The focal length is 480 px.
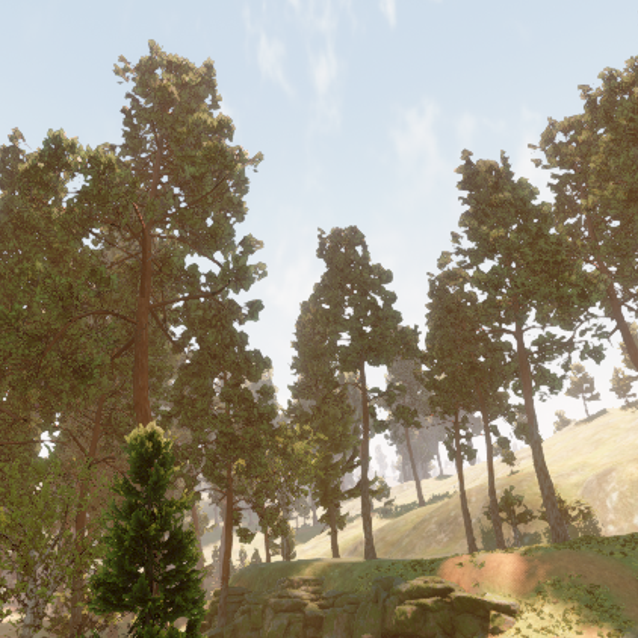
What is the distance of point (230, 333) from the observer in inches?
1530

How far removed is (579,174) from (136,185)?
1463 inches

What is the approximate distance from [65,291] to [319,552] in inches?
2379

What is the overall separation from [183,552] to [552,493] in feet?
83.8

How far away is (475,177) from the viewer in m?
42.4

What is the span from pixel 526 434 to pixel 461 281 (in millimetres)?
13549

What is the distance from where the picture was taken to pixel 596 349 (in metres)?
38.4

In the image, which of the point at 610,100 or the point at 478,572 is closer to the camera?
the point at 478,572

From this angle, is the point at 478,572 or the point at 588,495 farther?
the point at 588,495

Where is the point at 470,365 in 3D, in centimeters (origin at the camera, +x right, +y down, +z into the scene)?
(1185, 363, 3994)

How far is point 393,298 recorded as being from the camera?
1746 inches

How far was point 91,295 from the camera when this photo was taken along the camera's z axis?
2979 cm

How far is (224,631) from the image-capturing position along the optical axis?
112 ft

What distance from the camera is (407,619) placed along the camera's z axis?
27.9m

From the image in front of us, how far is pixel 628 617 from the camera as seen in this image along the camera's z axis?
24.2 m

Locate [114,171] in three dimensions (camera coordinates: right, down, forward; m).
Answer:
(-14.73, -10.54, 33.11)

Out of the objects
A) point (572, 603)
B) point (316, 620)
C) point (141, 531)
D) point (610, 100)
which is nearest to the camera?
point (141, 531)

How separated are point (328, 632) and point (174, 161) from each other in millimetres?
41213

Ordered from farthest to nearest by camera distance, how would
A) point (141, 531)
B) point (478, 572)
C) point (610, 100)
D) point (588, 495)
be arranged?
point (588, 495), point (610, 100), point (478, 572), point (141, 531)

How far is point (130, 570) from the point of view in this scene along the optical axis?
49.6 ft

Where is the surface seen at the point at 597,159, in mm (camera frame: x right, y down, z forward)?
(22529, -13108, 41722)

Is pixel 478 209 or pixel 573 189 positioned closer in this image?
pixel 478 209

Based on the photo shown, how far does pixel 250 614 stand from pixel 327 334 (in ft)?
82.5
